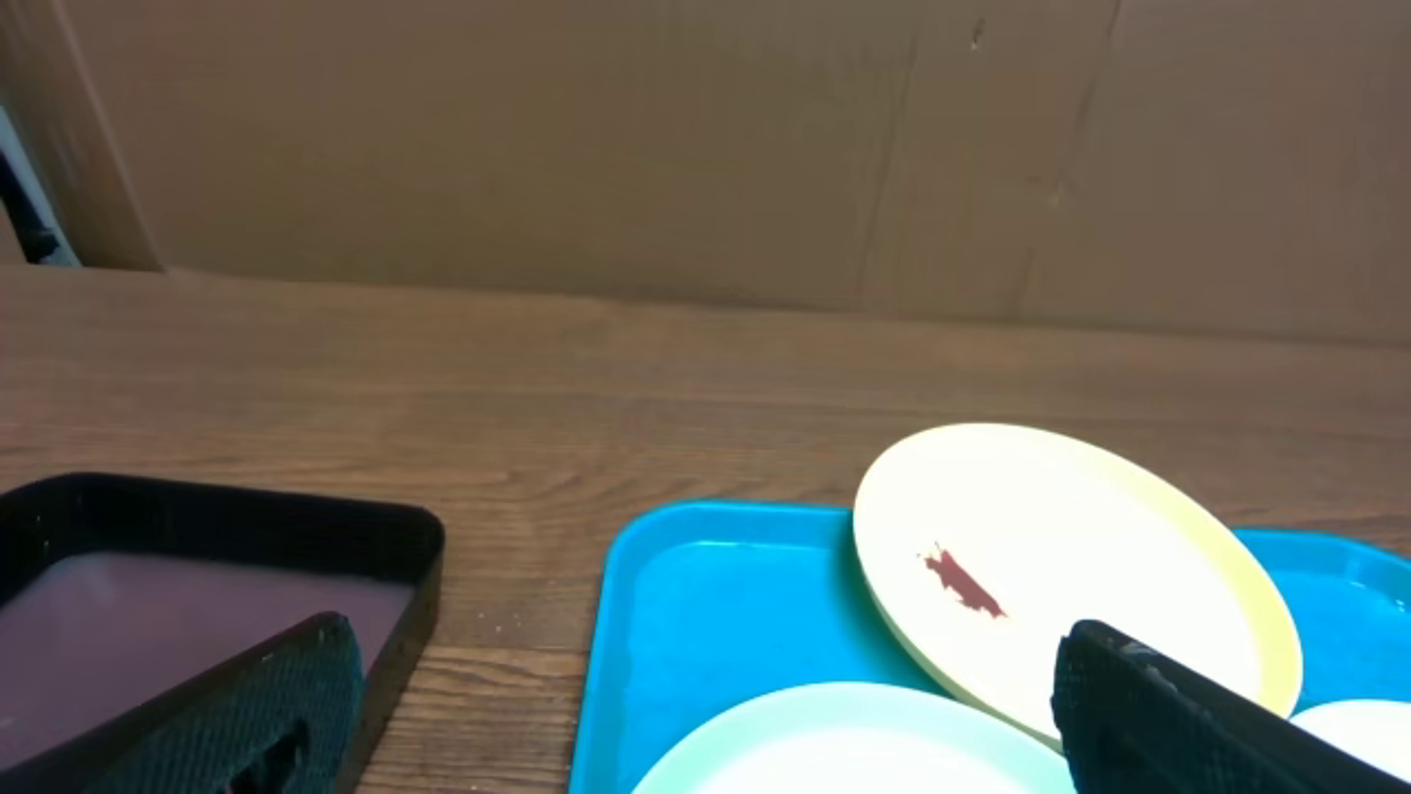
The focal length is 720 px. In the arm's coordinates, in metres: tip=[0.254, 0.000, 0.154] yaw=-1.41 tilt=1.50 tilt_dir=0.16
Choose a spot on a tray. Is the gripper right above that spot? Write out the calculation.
Tray: at (706, 629)
Going straight down, the gripper lands: below the picture
Gap right in the picture ≈ 0.013 m
Gap up in the picture ≈ 0.151 m
Picture right, in the arm's axes = (cos(yaw), sin(yaw)) = (cos(-1.41), sin(-1.41)) = (0.160, -0.987)
Picture up, in the arm's axes = (-sin(yaw), cos(yaw)) = (0.987, 0.160)
Move = gap right × picture right + gap up × picture up = 0.013 × (0.160, -0.987) + 0.151 × (0.987, 0.160) = (0.151, 0.011) m
Goal = tip + move = (0.254, 0.000) + (0.151, 0.011) = (0.405, 0.011) m
Length of the move = √(0.151² + 0.011²) = 0.151 m
Lined up (within 0.02 m)? 0.151 ≥ 0.02, so no
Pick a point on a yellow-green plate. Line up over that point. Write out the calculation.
Yellow-green plate: at (1103, 554)
Going straight down, the gripper lands: below the picture
Gap right in the picture ≈ 0.210 m
Gap up in the picture ≈ 0.203 m
Picture right, in the arm's axes = (cos(yaw), sin(yaw)) = (cos(-1.41), sin(-1.41)) = (0.160, -0.987)
Picture up, in the arm's axes = (-sin(yaw), cos(yaw)) = (0.987, 0.160)
Move = gap right × picture right + gap up × picture up = 0.210 × (0.160, -0.987) + 0.203 × (0.987, 0.160) = (0.234, -0.175) m
Goal = tip + move = (0.254, 0.000) + (0.234, -0.175) = (0.488, -0.175) m
Length of the move = √(0.234² + (-0.175)²) = 0.292 m
Already lined up (within 0.02 m)? 0.292 ≥ 0.02, so no
